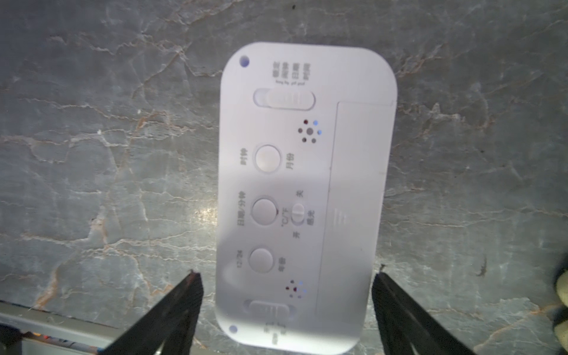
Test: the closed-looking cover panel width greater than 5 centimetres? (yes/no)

no

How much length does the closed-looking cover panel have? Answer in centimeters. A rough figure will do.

approximately 9 centimetres

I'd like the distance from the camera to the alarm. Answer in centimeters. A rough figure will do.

approximately 9 centimetres

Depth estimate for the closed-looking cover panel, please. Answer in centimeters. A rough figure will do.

approximately 9 centimetres

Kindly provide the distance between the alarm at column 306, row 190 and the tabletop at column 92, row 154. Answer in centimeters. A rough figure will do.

approximately 16 centimetres

